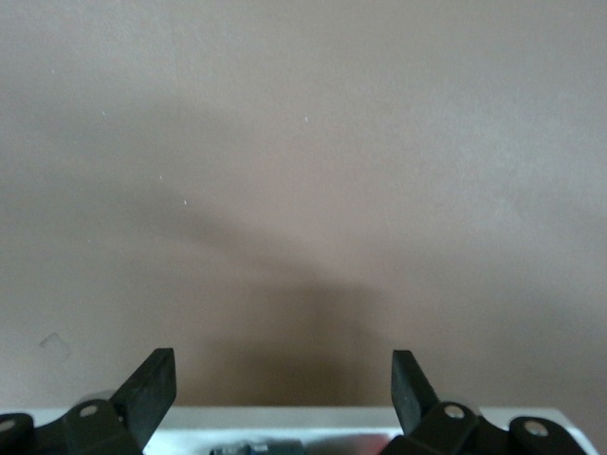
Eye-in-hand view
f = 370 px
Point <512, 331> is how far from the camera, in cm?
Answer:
30.5 cm
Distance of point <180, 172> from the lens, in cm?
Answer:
27.4 cm
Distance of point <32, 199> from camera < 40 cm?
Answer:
yep
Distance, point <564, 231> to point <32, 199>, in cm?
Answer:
41.2 cm
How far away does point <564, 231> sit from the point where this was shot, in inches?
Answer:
11.1 in
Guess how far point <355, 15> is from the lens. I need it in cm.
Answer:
24.6 cm
